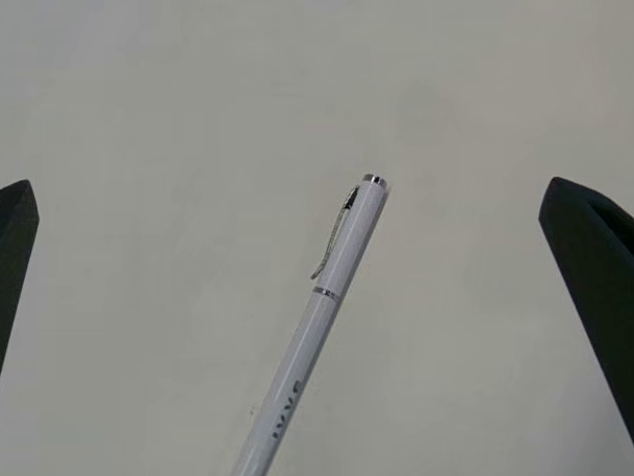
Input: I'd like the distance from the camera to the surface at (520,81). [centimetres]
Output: 26.3 centimeters.
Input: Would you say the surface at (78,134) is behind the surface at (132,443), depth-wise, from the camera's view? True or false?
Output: True.
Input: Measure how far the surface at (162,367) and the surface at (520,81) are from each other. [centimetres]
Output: 17.3 centimeters.
